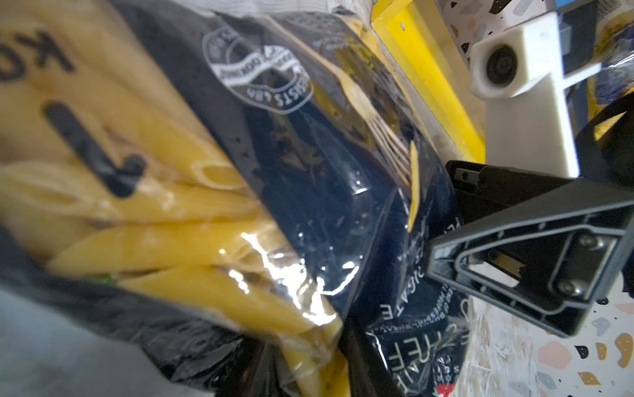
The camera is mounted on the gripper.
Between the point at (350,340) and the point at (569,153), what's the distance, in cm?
Straight line: 15.1 cm.
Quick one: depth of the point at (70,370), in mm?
It's about 77 mm away.
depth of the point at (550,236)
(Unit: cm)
Close to 10.4 cm.
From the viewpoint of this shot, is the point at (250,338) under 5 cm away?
No.
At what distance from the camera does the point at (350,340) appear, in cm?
About 8.2 cm.
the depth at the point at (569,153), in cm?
It's roughly 12.1 cm from the lens.
